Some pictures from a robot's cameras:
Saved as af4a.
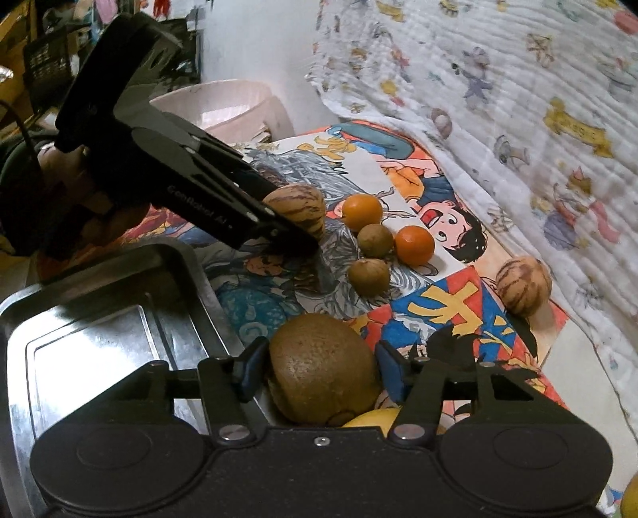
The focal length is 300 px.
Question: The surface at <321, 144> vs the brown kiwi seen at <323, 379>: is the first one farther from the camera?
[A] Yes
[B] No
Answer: [A] Yes

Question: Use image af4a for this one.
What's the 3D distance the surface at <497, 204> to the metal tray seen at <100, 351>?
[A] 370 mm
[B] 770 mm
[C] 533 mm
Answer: [A] 370 mm

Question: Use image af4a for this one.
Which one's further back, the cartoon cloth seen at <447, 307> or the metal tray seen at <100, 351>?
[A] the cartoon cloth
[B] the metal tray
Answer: [A] the cartoon cloth

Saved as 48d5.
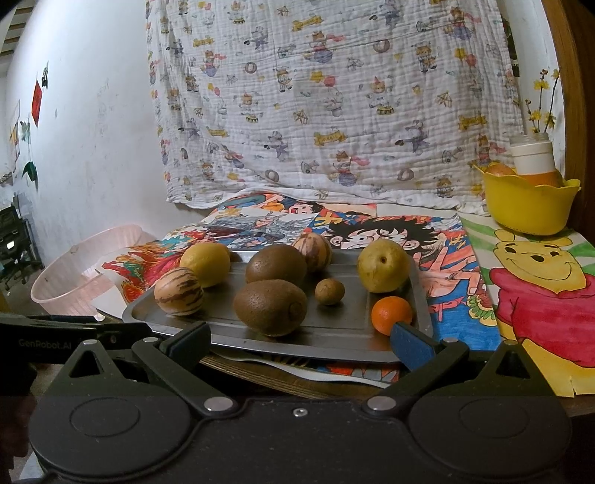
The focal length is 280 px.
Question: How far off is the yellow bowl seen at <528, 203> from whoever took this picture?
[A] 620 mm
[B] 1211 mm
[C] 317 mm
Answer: [C] 317 mm

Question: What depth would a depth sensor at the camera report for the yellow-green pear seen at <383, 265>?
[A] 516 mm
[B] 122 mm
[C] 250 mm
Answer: [C] 250 mm

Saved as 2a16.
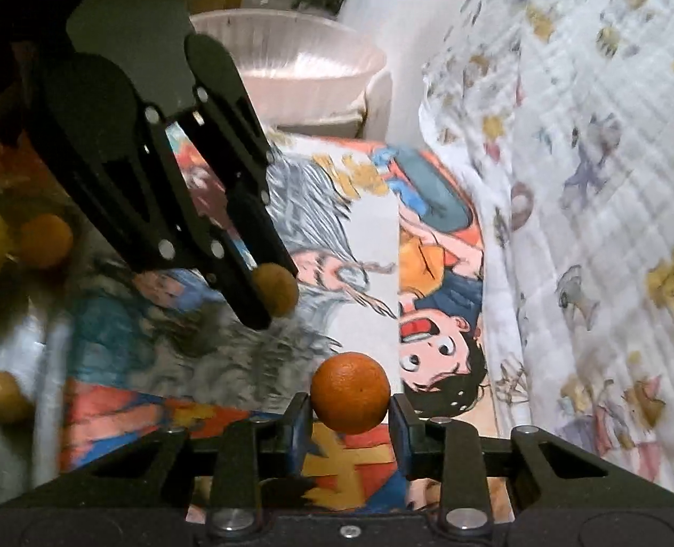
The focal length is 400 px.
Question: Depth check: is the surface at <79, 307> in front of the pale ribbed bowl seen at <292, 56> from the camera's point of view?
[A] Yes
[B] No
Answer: [A] Yes

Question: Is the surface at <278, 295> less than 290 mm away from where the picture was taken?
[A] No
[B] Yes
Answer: [B] Yes

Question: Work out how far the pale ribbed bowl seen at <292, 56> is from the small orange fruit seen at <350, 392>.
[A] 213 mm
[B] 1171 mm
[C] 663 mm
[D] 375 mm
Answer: [B] 1171 mm

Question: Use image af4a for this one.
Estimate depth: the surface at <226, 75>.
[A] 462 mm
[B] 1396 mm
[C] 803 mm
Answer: [B] 1396 mm

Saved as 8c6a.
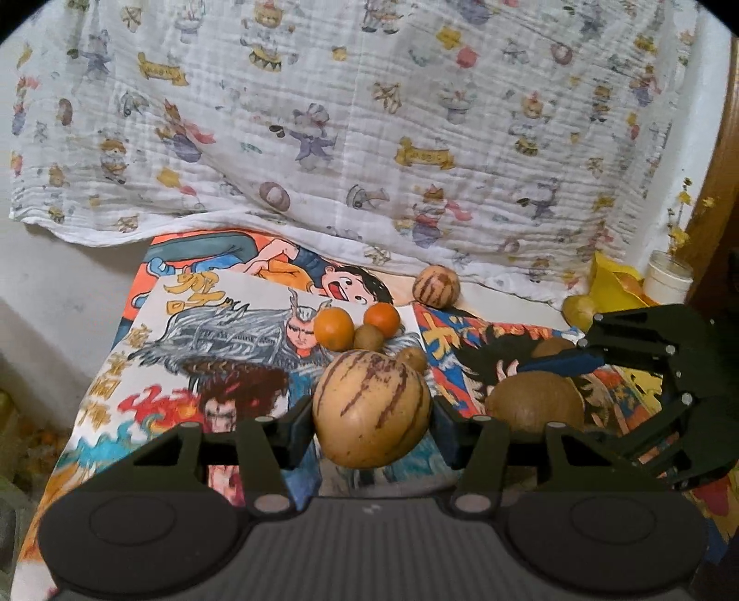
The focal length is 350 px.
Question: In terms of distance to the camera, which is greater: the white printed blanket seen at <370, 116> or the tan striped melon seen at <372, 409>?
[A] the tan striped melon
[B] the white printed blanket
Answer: [B] the white printed blanket

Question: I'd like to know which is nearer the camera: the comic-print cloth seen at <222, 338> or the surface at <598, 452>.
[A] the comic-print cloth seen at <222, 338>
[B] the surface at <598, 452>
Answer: [B] the surface at <598, 452>

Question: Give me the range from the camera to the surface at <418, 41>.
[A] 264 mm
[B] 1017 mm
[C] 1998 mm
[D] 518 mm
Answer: [A] 264 mm

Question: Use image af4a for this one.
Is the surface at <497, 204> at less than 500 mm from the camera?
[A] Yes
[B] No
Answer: [A] Yes

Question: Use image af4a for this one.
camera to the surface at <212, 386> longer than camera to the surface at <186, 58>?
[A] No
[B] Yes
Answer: [A] No

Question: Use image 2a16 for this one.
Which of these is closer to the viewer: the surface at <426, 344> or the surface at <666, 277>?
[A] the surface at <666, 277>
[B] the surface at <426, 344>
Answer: [A] the surface at <666, 277>

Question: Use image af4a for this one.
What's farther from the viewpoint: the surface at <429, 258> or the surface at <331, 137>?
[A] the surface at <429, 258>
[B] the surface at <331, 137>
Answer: [B] the surface at <331, 137>

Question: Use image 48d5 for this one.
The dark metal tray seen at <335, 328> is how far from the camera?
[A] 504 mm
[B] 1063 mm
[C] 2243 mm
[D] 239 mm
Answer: [D] 239 mm

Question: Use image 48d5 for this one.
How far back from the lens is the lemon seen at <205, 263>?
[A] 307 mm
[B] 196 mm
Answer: [A] 307 mm

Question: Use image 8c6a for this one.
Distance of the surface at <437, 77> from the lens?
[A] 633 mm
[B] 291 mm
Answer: [B] 291 mm

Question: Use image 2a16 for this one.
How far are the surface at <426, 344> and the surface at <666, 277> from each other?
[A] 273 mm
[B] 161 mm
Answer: [B] 161 mm

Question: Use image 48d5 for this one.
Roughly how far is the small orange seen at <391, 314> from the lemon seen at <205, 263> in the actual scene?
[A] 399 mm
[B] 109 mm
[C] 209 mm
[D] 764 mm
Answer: [C] 209 mm

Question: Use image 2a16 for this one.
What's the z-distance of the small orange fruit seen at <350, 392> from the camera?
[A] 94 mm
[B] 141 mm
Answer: [B] 141 mm

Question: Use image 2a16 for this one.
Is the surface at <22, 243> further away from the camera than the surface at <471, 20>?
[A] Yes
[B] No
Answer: [B] No

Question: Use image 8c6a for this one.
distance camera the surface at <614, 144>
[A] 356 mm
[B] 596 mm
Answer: [A] 356 mm

